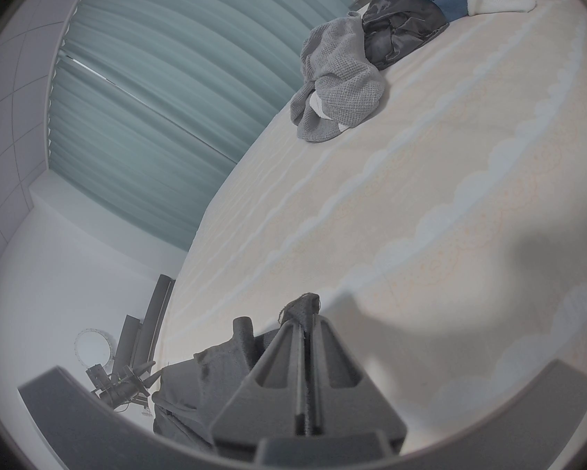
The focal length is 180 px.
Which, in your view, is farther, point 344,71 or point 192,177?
point 192,177

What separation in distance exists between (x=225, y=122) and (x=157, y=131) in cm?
67.6

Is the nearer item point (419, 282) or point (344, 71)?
point (419, 282)

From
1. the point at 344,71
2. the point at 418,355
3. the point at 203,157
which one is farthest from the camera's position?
the point at 203,157

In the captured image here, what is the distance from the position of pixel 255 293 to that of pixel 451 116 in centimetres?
24.4

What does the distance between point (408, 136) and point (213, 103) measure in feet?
5.062

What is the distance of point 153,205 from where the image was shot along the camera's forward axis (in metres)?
1.814

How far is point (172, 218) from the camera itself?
1.985m

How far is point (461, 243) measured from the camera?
6.6cm

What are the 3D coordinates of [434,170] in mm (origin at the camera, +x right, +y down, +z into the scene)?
(90, -40, 90)

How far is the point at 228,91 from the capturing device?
3.487 ft

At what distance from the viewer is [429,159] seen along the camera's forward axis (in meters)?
0.095

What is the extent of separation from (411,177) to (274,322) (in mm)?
155

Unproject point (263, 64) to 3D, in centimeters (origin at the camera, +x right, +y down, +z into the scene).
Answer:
(-22.9, -118.6, 93.9)

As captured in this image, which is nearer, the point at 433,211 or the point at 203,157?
the point at 433,211

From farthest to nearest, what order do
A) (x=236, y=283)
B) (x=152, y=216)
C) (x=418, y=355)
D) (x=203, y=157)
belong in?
(x=152, y=216) > (x=203, y=157) > (x=236, y=283) > (x=418, y=355)

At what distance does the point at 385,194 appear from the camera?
4.57 inches

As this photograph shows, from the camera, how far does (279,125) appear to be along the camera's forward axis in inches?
25.58

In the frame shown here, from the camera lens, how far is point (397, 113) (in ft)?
0.451

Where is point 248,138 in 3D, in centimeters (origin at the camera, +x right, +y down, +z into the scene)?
(-37.4, -78.4, 134.3)

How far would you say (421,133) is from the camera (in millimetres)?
107

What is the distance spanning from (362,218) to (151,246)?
9.069 feet

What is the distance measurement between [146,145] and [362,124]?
6.520ft
